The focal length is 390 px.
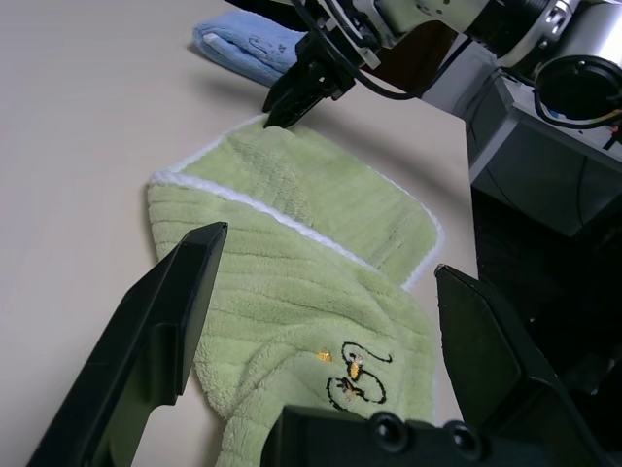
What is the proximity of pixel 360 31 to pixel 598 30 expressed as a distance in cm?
18.6

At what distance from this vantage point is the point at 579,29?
303 mm

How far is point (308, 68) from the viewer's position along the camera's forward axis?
36.9cm

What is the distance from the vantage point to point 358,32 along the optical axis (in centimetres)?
34.4

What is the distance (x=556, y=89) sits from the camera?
0.314 metres

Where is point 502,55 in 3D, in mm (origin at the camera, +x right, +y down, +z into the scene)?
(167, -157, 332)

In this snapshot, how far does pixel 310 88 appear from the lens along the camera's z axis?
37.3cm

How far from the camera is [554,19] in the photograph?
0.308 m

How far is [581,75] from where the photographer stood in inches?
11.74

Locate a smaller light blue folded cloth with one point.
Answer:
(247, 46)

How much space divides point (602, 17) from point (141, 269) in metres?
0.386

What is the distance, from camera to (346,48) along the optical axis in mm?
352

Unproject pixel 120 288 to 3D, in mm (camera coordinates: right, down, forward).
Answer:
(-112, 31, 223)
